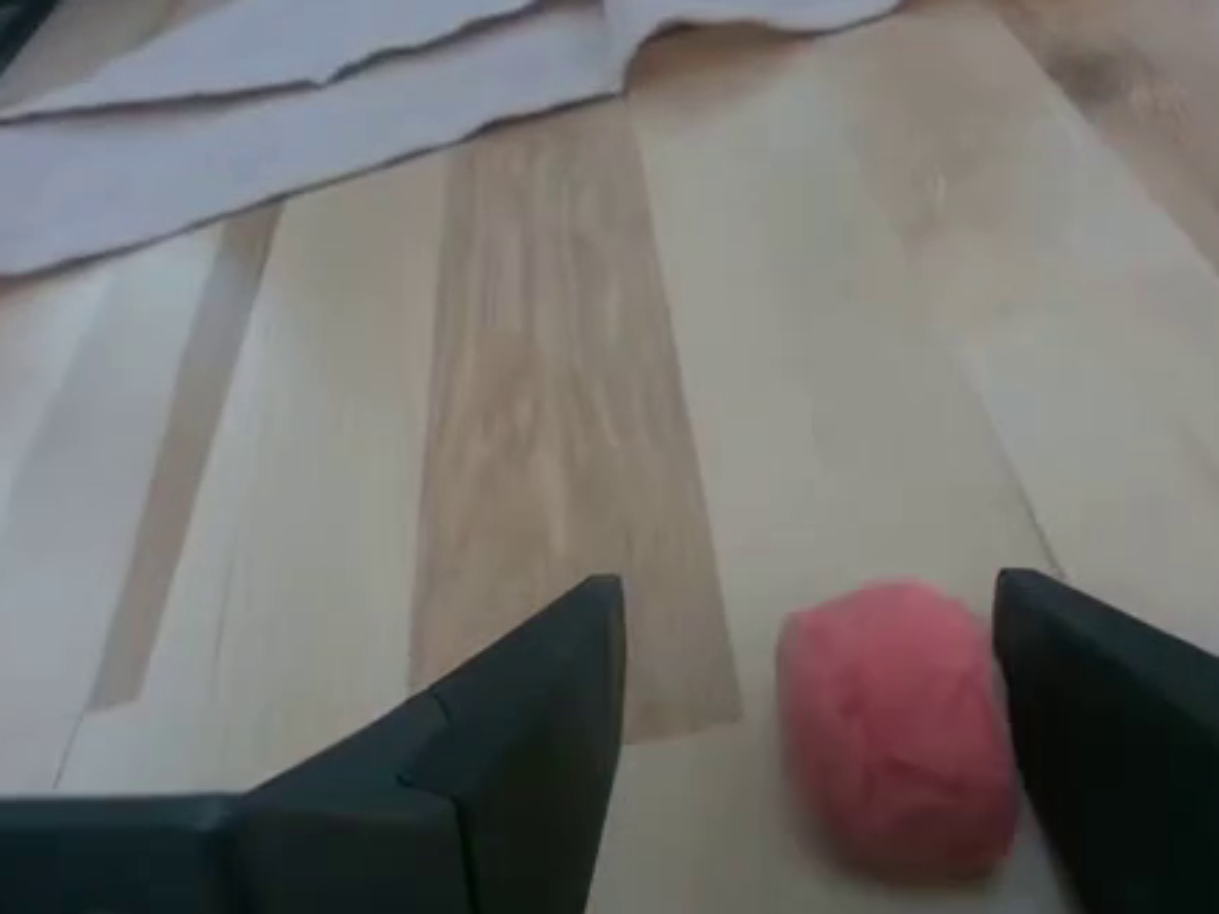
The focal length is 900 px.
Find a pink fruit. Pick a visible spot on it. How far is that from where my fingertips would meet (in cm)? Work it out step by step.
Where the fingertips would meet: at (814, 602), depth ≈ 10.9 cm
Pink fruit: at (899, 724), depth ≈ 9.4 cm
Ahead = object depth − fingertip depth = 9.4 − 10.9 = -1.5 cm
Right of the fingertips ≈ 0.7 cm
Down from the fingertips ≈ 1.0 cm
Total distance = √(ahead² + right² + down²) = √((-1.5)² + 0.7² + 1.0²) = 1.9 cm
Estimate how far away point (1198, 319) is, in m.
0.14
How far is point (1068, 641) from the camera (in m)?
0.09
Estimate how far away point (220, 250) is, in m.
0.21
